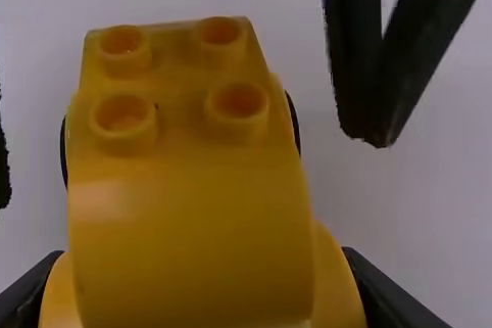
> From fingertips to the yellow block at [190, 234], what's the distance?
Approx. 1.8 in
